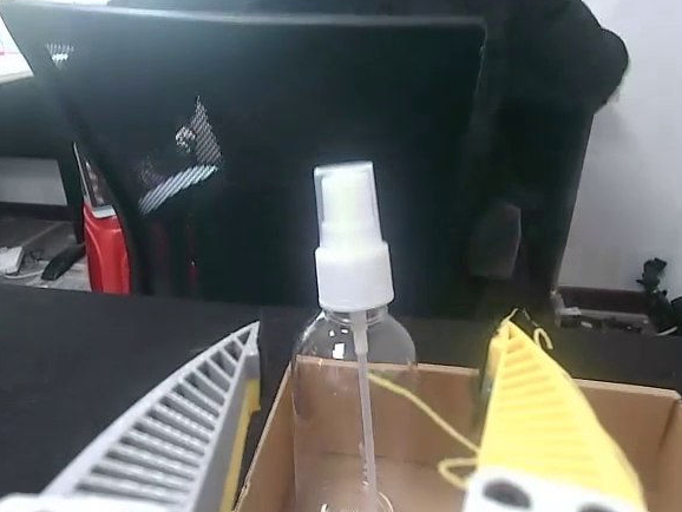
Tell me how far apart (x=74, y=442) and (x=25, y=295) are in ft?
0.544

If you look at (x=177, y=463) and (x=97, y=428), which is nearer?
(x=177, y=463)

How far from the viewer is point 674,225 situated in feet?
4.512

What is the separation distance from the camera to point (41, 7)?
1.542 feet

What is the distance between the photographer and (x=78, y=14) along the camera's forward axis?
1.500 feet

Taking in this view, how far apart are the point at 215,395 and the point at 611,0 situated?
4.700 ft

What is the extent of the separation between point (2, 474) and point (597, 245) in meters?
1.478

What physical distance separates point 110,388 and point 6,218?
221.9cm

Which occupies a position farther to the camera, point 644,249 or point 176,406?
point 644,249

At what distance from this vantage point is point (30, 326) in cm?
34.5

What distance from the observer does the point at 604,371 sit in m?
0.321

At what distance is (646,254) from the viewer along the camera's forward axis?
1.423 m

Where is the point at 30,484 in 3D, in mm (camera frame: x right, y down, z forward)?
(-137, 101, 236)

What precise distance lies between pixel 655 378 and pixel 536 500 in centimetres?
28.8

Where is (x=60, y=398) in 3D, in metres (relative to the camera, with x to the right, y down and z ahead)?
(-0.150, 0.076, 0.286)

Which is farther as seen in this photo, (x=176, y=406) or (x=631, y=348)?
(x=631, y=348)

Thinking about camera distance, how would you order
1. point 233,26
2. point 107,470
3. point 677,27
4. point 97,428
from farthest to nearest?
point 677,27 > point 233,26 > point 97,428 > point 107,470

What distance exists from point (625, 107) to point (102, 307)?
132.8 centimetres

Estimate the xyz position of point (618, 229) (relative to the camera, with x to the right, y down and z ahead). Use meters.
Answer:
(0.720, -0.070, 1.423)

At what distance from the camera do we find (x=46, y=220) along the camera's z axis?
2.115 m

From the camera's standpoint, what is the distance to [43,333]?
0.338 m

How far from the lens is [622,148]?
1.346 m

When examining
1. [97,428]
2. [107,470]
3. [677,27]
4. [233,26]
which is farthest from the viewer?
[677,27]
